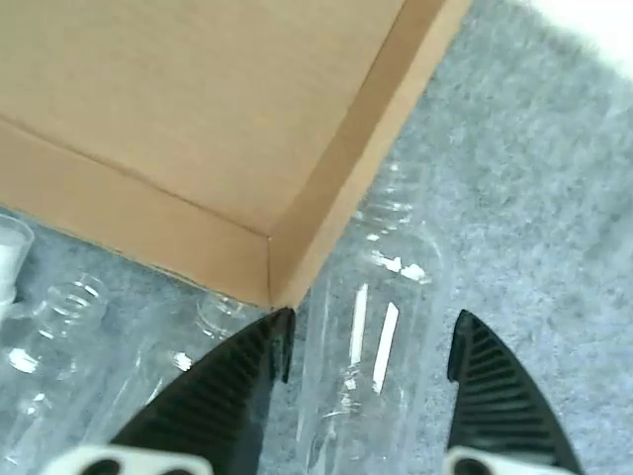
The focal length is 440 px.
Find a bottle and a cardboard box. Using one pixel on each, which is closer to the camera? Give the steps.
Bottle: at (379, 291), depth ≈ 16.0 cm
Cardboard box: at (208, 139), depth ≈ 14.0 cm
Depths: 14.0 < 16.0
Closer to the camera: cardboard box
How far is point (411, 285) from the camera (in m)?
0.159
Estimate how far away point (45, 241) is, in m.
0.155
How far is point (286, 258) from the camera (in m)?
0.134
